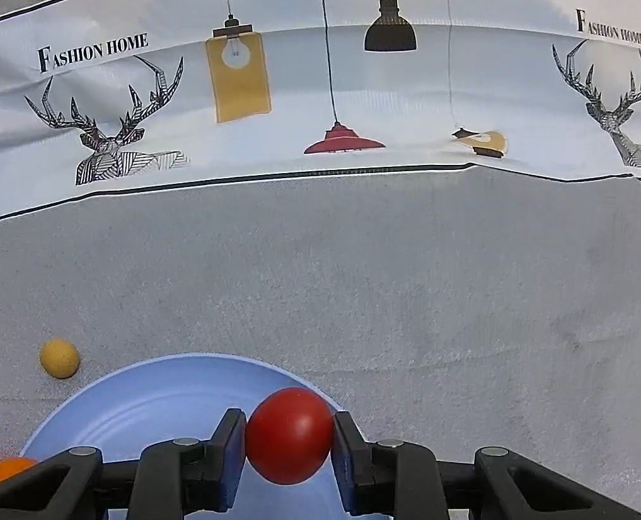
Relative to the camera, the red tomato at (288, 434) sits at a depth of 128 mm.
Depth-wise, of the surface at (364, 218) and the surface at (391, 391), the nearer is the surface at (391, 391).
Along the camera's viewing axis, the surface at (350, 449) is 103 mm out.
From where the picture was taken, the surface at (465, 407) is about 255 mm away.
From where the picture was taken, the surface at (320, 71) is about 497 mm away.
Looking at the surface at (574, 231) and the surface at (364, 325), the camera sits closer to the surface at (364, 325).
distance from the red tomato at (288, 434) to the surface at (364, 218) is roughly 271 mm
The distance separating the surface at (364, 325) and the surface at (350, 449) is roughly 201 mm.
